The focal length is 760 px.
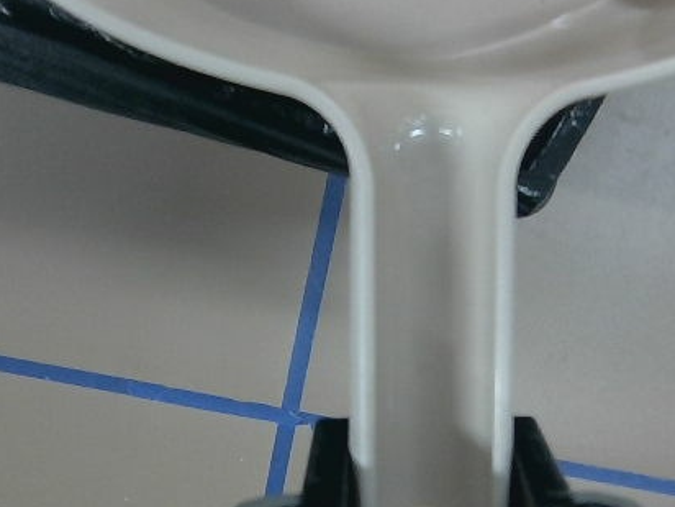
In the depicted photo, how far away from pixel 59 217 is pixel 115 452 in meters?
0.13

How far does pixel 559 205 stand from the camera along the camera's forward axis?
0.39 metres

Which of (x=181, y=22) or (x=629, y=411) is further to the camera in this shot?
(x=629, y=411)

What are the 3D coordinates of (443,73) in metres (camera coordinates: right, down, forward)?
(0.022, -0.038, 0.159)

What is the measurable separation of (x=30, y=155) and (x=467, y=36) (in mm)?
275

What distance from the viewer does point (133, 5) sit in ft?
0.52

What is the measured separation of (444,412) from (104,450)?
12.89 inches

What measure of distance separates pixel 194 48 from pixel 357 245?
4.9 centimetres

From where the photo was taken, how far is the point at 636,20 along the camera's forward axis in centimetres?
17.3

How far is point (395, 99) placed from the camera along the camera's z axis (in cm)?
14.4

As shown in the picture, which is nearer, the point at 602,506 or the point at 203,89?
the point at 602,506

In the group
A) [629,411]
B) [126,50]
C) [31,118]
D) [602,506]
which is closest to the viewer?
[602,506]

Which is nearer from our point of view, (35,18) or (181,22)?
(181,22)

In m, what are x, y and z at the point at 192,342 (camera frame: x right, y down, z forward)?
(-0.078, 0.048, 0.409)

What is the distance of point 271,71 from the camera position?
0.14 metres

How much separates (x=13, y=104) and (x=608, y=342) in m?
0.33

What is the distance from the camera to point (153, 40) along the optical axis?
0.15 meters

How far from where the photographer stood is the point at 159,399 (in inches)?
16.41

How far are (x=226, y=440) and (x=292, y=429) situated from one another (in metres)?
0.04

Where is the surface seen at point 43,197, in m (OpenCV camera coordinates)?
(-0.149, -0.028, 0.392)

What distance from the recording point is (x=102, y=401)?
41.8cm

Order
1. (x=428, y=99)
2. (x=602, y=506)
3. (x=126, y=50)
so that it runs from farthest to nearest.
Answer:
(x=126, y=50) → (x=428, y=99) → (x=602, y=506)

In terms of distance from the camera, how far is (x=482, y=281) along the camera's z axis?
0.468 ft
